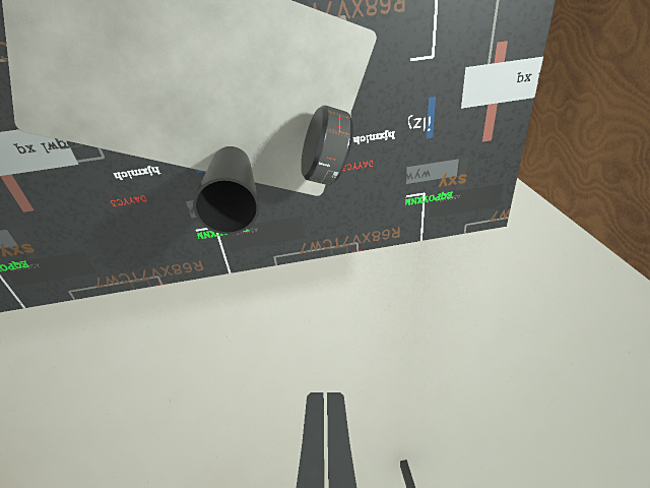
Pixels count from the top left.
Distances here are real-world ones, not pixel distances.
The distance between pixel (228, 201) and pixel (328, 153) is 0.14 metres.
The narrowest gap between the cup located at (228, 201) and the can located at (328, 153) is 0.06 metres.
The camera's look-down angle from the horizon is 54 degrees.
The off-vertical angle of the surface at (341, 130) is 45 degrees.
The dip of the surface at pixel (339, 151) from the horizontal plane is 14 degrees.
